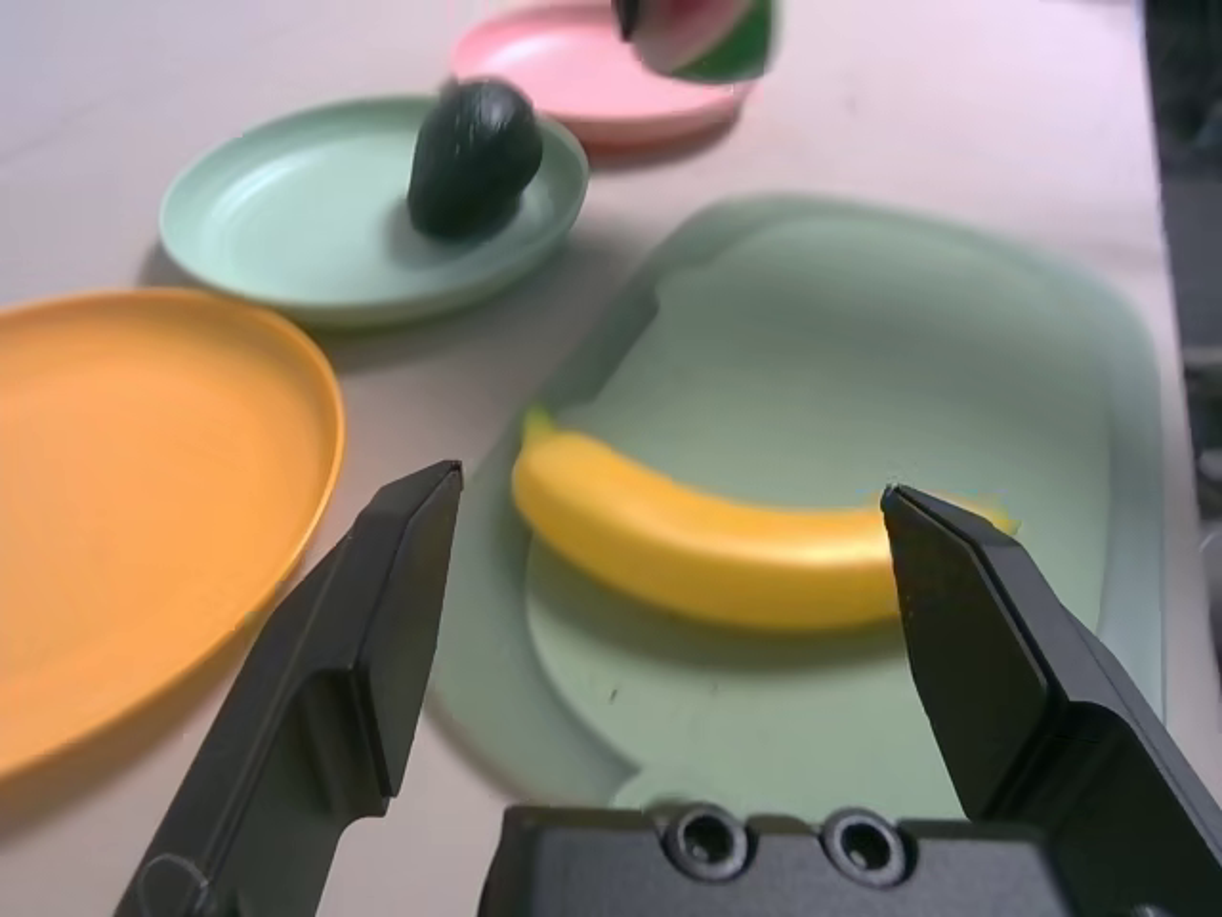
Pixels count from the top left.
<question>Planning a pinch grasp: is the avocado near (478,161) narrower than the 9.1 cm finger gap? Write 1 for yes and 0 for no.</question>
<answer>1</answer>
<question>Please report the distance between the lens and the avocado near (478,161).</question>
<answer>13.3 in</answer>
